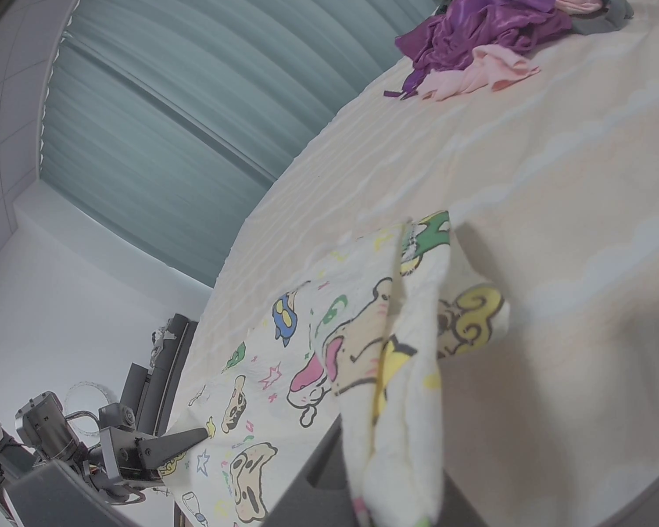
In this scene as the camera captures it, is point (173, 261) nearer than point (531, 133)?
No

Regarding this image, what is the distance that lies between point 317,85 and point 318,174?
1.11 metres

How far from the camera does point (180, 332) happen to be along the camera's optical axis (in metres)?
2.06

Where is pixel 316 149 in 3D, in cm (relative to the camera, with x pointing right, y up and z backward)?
(-5.3, 40.9, -78.6)

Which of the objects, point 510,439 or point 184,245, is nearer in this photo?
point 510,439

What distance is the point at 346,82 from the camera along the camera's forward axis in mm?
1170

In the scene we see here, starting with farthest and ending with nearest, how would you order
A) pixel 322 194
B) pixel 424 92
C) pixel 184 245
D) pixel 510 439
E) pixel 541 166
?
pixel 184 245 > pixel 322 194 > pixel 424 92 > pixel 541 166 > pixel 510 439

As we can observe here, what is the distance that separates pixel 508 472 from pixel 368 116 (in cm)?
62.6

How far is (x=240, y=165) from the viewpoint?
5.135ft

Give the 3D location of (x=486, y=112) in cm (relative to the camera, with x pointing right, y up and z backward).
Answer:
(14.0, 14.6, -16.0)

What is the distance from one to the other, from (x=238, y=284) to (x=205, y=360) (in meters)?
0.20

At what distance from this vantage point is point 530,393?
0.06 metres

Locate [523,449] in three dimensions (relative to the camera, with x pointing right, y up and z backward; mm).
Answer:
(67, -65, -46)

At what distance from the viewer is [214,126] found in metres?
1.37

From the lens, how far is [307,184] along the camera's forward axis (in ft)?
1.77

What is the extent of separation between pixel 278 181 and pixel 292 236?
893 mm

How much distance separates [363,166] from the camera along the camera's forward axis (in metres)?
0.31

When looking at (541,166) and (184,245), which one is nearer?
(541,166)

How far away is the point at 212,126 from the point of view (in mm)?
1370

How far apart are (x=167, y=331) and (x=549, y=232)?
8.716 ft

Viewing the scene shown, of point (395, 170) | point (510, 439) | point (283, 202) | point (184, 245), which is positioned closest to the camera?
point (510, 439)

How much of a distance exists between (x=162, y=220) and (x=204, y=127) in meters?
0.98

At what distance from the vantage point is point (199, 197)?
1740mm
